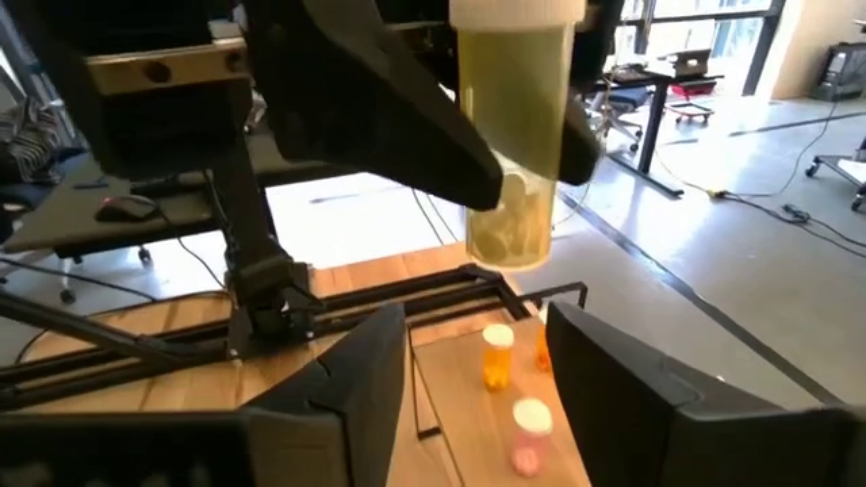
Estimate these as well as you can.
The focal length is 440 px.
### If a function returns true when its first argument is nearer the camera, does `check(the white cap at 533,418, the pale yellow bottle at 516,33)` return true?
no

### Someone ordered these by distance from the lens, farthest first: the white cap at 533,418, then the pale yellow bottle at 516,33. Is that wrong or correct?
correct

